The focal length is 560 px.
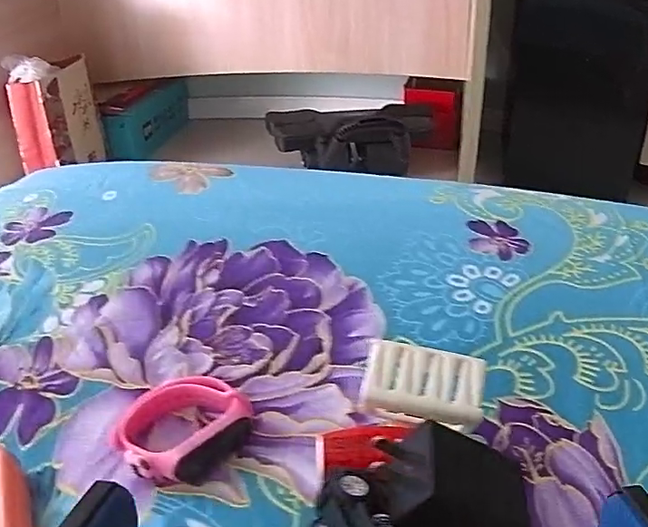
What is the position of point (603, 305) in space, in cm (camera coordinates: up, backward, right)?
(-2.3, -31.1, 17.1)

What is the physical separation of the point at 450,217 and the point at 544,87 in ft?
3.07

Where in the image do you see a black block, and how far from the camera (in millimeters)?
(459,496), 178 millimeters

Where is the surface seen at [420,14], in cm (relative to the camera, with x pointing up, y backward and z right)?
(62.6, -128.2, 23.0)

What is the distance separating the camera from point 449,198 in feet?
1.35

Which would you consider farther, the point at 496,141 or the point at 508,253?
the point at 496,141

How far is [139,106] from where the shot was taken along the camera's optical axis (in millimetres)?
1498

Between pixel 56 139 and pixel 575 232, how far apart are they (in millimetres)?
1260

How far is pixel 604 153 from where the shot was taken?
118.5 centimetres

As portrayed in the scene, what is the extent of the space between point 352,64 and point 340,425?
1.30 m

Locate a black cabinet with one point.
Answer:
(590,38)

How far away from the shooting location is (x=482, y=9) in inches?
33.42

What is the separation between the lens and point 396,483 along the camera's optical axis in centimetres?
19.4

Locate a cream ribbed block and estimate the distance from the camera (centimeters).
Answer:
[424,383], 22.2 centimeters

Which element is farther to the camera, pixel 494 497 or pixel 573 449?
pixel 573 449

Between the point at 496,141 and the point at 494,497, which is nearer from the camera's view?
the point at 494,497

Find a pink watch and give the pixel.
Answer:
[187,433]

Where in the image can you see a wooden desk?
(264, 2)

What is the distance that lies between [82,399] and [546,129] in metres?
1.19

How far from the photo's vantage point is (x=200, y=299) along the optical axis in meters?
0.34

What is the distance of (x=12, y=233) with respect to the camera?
419 millimetres

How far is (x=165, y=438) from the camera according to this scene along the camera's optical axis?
25.5cm
